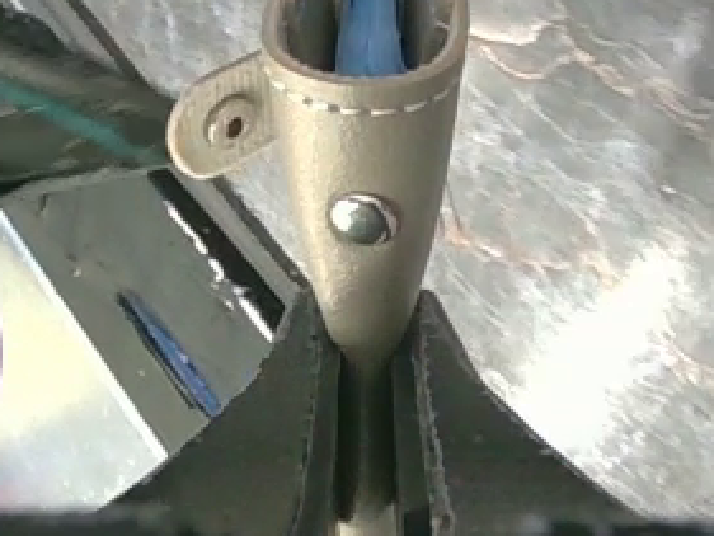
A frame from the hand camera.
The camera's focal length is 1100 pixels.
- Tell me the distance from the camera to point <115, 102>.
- 0.184 m.
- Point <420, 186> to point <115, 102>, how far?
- 0.089 m.
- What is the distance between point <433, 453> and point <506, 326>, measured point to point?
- 0.194 m.
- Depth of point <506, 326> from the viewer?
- 0.282 m.
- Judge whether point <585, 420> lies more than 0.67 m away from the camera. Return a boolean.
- False
